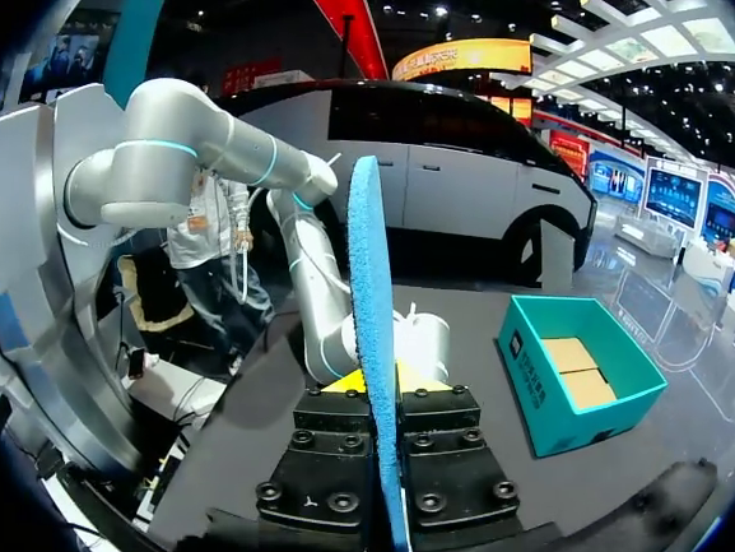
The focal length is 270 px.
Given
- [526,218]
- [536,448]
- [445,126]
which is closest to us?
[536,448]

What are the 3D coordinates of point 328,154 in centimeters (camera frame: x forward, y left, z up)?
(236.3, 38.6, 114.0)

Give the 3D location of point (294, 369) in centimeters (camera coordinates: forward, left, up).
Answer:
(56.7, 16.4, -20.8)

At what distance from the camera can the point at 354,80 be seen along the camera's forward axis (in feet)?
6.899

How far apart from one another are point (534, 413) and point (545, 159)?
2568 millimetres

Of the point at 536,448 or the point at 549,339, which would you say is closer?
the point at 536,448

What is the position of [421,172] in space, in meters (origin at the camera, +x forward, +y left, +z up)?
(2.299, -0.480, 0.938)

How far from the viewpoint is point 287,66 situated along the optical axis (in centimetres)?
445.2

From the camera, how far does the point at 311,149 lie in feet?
7.741

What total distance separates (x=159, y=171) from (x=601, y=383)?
3.040 ft

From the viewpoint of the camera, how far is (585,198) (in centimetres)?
208.4

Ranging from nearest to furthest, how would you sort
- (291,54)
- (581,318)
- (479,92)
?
1. (581,318)
2. (291,54)
3. (479,92)

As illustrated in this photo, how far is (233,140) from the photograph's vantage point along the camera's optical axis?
0.323 meters

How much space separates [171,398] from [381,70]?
6.783m

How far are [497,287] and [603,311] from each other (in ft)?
7.049

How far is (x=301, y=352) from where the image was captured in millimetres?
619

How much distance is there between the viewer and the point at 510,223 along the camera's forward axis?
7.733 feet

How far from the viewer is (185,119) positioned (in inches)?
8.74

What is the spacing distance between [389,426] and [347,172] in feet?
8.335

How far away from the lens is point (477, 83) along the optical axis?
4.778 meters

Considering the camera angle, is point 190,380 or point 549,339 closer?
point 549,339

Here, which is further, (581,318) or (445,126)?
(445,126)

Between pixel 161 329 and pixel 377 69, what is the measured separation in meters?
6.420
